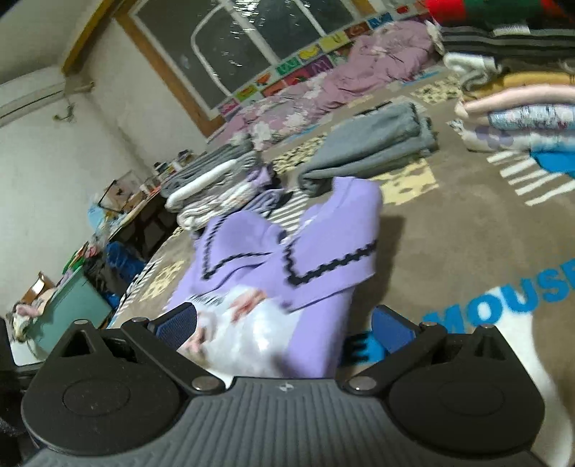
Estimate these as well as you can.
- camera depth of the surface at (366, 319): 21.5 cm
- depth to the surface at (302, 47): 136.4 cm
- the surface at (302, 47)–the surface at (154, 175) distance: 164.4 cm
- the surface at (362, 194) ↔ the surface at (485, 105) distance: 20.0 cm
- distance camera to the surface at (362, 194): 24.8 cm
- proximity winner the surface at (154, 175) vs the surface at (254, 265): the surface at (254, 265)
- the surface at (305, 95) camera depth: 133.9 cm
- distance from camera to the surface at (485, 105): 21.6 cm
